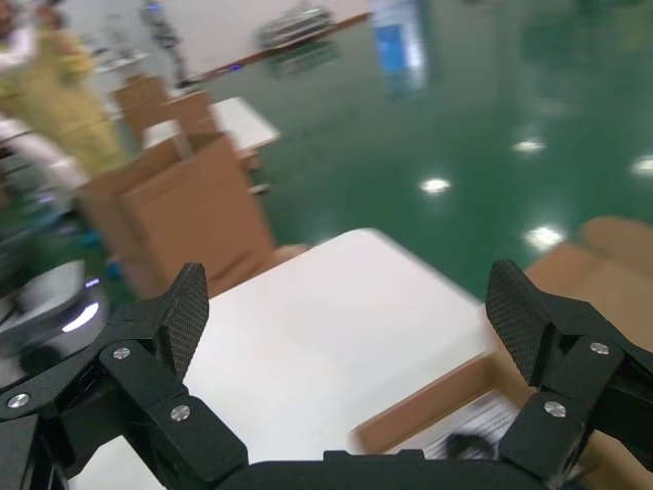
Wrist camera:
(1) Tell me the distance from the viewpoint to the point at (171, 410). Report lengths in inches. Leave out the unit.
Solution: 3.2
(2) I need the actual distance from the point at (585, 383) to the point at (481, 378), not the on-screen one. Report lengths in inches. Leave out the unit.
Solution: 16.6
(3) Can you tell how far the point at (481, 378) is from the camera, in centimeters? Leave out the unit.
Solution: 47.8
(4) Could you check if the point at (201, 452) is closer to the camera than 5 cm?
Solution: no
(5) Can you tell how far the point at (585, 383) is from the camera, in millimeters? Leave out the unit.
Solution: 89
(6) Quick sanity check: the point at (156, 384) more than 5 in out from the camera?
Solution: no
